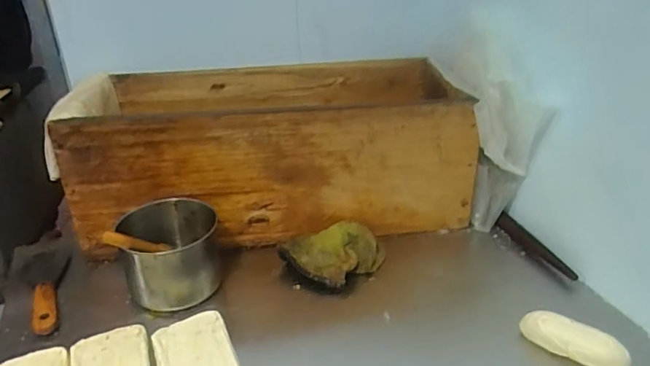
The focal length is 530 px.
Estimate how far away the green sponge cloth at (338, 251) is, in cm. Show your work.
Endpoints: (293, 268), (376, 237)
Actual size ≈ 13.6 cm
Size in pixels = sqrt((376 - 293)^2 + (268 - 237)^2) = 89 px
Depth = focal length * actual size / size in pixels = 530 * 13.6 / 89 = 81.0 cm
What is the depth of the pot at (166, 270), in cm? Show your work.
Endpoints: (165, 198), (165, 312)
Actual size ≈ 16.7 cm
Size in pixels = 312 - 198 = 114 px
Depth = focal length * actual size / size in pixels = 530 * 16.7 / 114 = 77.6 cm
